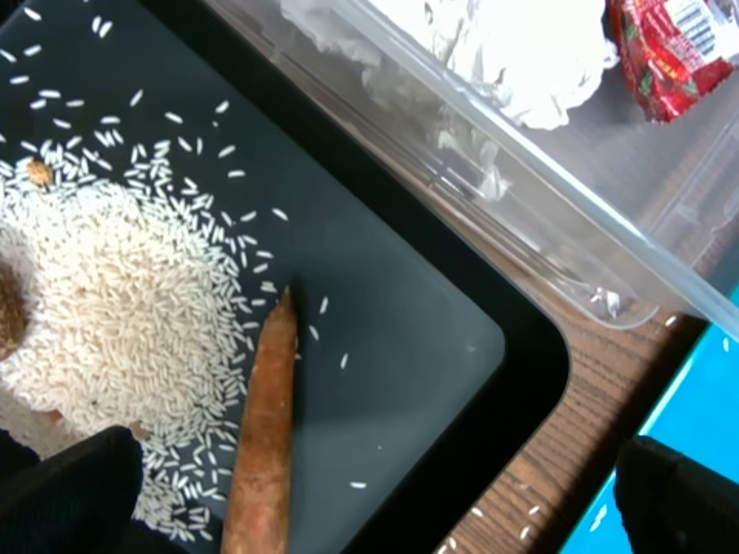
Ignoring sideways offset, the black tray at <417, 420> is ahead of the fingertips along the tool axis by 4 inches.
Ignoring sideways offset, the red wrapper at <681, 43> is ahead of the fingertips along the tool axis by 6 inches.
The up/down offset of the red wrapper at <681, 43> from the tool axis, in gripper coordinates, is 3 inches up.
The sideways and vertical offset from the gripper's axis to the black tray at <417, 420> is 1 inch right and 3 inches down.
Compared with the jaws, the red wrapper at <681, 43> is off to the right.
